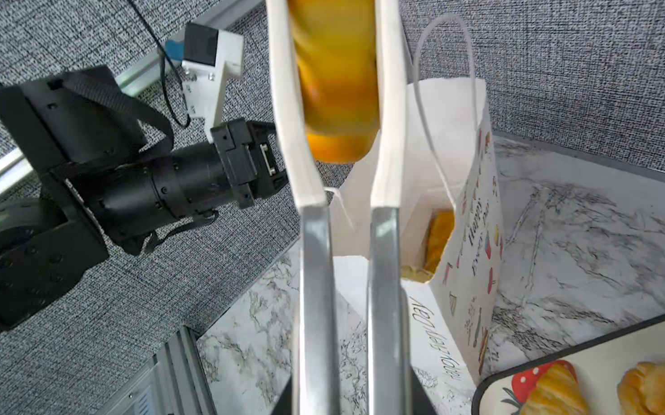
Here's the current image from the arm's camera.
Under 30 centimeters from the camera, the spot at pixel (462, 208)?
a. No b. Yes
b
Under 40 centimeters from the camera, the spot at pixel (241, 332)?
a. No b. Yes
a
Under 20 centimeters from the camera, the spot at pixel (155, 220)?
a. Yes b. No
b
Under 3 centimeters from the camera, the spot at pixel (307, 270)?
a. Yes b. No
b
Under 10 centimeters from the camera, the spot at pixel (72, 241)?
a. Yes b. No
b
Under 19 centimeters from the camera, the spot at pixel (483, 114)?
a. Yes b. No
b
